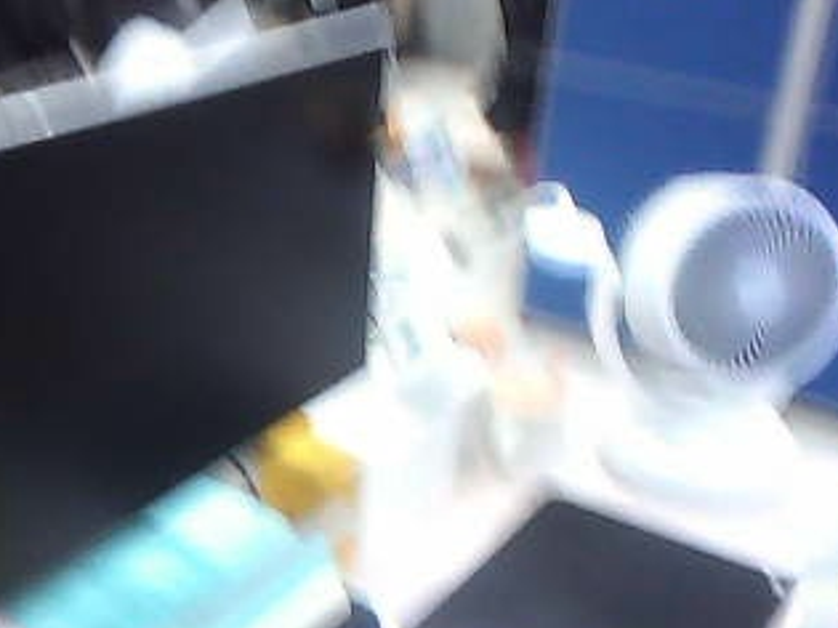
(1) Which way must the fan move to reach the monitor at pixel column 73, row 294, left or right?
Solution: left
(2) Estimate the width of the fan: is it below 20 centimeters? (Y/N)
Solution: N.
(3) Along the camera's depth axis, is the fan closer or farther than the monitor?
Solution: farther
